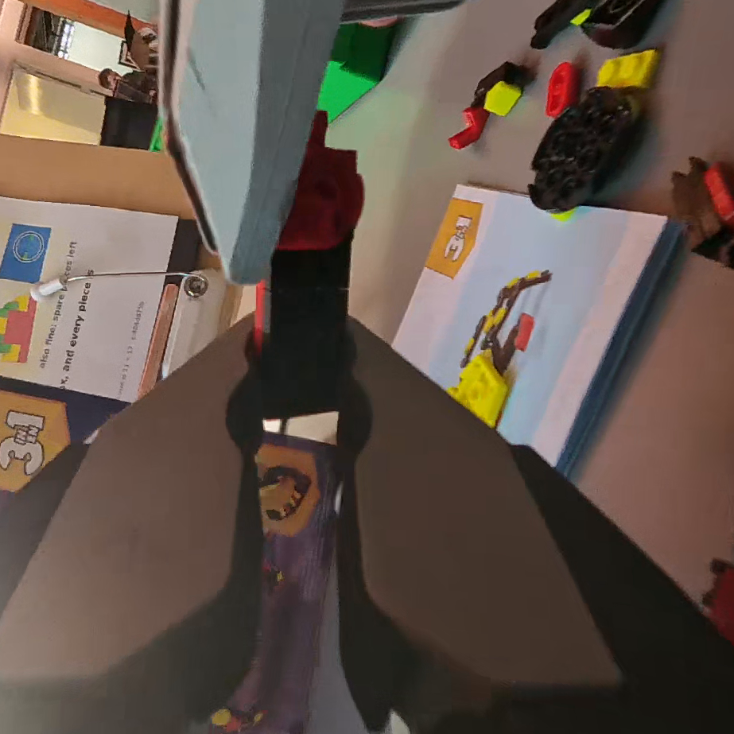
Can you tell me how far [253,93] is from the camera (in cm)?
7.9

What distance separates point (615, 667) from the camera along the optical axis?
68 mm

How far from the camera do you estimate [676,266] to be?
0.468ft

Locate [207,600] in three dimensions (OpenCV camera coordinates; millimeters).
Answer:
(-18, 26, 69)

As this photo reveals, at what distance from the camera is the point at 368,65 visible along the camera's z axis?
1.099 feet

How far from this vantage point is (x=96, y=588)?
7.0 centimetres

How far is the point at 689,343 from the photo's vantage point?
0.444ft

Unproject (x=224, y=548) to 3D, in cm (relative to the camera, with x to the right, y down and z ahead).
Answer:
(-1.8, 2.2, 7.6)

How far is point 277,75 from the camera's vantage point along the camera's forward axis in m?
0.08

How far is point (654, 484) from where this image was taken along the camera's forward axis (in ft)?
0.44

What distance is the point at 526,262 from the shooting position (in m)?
0.19
